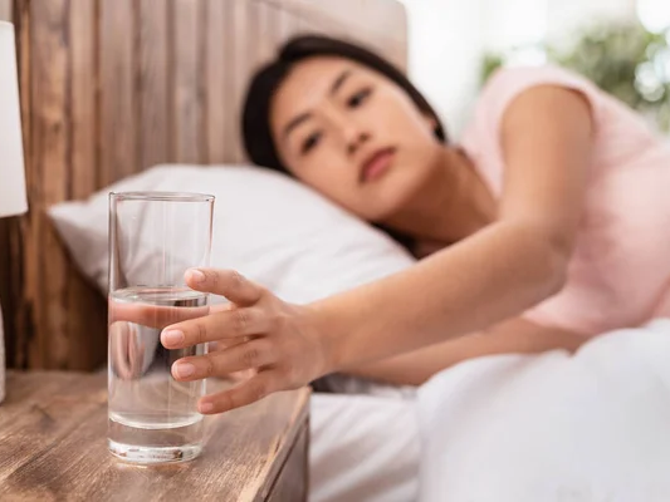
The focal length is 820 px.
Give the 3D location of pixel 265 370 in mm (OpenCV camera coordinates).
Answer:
(-59, 102, 693)

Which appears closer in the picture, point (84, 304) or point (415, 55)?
point (84, 304)

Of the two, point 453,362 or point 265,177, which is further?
point 265,177

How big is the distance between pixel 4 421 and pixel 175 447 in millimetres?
213

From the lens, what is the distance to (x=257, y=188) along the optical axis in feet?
4.22

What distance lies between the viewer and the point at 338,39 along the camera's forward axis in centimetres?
171

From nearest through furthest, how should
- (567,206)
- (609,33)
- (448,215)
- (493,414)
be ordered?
(493,414), (567,206), (448,215), (609,33)

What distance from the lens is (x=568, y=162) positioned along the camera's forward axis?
1121 millimetres

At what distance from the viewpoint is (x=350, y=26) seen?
232 centimetres

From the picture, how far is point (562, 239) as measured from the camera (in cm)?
99

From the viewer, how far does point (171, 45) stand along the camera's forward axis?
59.0 inches

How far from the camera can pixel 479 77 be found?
11.0 ft

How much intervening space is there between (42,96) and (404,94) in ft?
2.43

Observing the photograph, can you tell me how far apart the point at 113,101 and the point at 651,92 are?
91.0 inches

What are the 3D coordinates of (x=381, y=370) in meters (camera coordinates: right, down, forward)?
(0.06, 0.16, 1.10)

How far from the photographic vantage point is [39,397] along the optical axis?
87 centimetres

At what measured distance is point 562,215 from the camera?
1.02 metres

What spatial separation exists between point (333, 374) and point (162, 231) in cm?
55

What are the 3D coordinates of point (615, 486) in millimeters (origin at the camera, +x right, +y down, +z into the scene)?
(249, 209, 724)

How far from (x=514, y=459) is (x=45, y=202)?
755 millimetres

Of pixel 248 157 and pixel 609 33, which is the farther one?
pixel 609 33

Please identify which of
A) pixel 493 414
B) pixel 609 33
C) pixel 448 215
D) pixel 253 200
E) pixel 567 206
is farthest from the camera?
pixel 609 33

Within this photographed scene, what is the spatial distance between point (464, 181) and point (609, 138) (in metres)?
0.28
